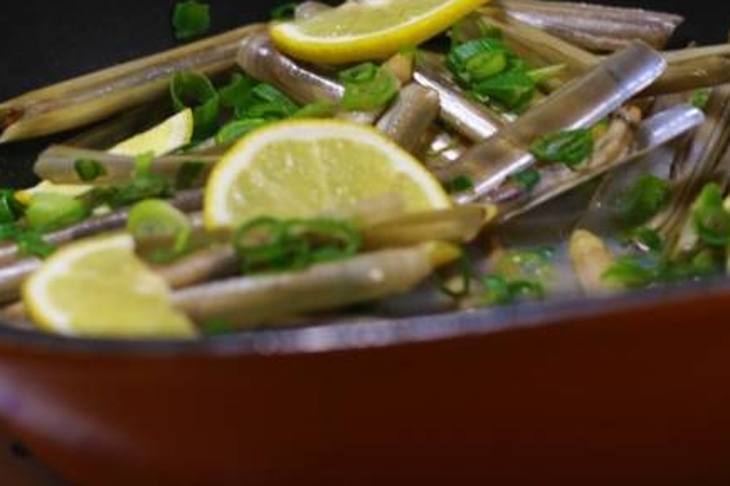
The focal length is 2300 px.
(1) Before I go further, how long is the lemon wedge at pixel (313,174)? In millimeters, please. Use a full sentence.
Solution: The overall length of the lemon wedge at pixel (313,174) works out to 57 millimeters.
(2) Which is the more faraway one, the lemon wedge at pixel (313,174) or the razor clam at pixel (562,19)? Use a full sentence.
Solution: When the lemon wedge at pixel (313,174) and the razor clam at pixel (562,19) are compared by camera distance, the farther is the razor clam.
